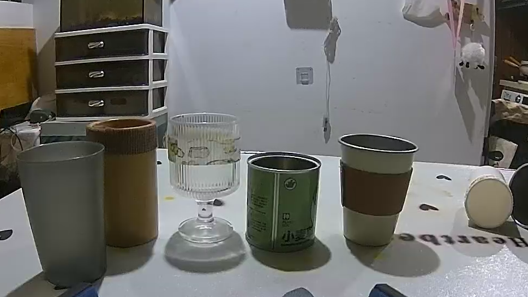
Query: Cutting a strip off one side of this photo to lose the brown cup near (129, 142) but keep the white cup near (375, 164), which side should I cut, left or right?
Result: Left.
Query: If the frame stays fixed, which way must the picture move to put the white cup near (375, 164) in the centre, left or right?
Result: Left.
Query: Would denying that the grey cup near (63, 176) is to the left of the metal cup near (281, 181) be a mistake?
Result: Yes.
